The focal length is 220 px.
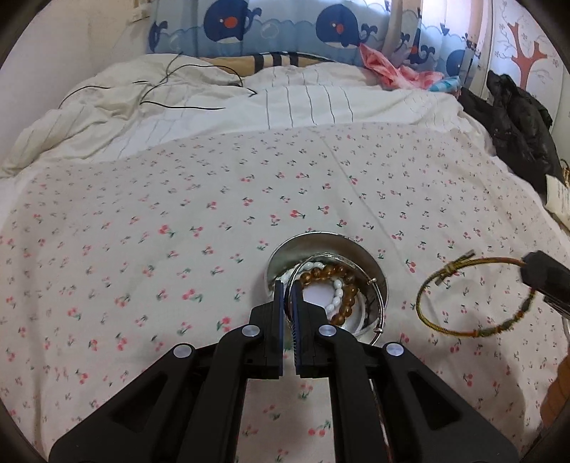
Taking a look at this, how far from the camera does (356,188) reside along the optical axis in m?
0.29

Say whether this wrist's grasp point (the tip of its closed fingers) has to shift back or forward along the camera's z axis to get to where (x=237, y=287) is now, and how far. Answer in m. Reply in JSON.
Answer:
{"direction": "forward", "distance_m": 0.065}

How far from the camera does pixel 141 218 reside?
234mm

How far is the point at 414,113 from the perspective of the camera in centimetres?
50.2

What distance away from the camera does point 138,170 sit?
0.32 m

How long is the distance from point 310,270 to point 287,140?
0.869 feet

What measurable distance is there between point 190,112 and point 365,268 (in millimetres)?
542

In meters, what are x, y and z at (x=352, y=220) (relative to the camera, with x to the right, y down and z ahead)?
(0.083, -0.014, 0.256)

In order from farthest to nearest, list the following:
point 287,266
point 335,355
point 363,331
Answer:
1. point 287,266
2. point 363,331
3. point 335,355

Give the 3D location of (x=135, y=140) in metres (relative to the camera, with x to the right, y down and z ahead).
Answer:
(-0.351, -0.219, 0.400)

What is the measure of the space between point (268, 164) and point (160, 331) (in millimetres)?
267

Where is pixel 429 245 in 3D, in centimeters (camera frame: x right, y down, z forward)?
(17.8, 1.6, 22.5)

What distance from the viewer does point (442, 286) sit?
0.19 metres

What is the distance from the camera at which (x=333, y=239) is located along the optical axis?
196 mm

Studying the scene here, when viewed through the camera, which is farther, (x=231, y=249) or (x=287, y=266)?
(x=231, y=249)

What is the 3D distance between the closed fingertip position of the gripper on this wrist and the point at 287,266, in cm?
6.3

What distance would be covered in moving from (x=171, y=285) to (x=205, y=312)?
0.148ft

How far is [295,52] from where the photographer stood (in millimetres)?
703

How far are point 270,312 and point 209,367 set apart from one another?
37 mm

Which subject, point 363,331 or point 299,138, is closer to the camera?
point 363,331

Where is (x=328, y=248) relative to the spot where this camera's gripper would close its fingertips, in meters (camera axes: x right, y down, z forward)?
(0.042, -0.020, 0.071)

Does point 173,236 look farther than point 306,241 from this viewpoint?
Yes

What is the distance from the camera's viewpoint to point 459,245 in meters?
0.22

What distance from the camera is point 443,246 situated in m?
0.22

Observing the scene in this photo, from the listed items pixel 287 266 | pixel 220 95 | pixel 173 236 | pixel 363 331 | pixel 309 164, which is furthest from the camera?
pixel 220 95

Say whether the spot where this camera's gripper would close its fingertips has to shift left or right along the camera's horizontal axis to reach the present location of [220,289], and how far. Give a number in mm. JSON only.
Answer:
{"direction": "left", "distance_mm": 58}

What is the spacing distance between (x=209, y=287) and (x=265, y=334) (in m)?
0.13
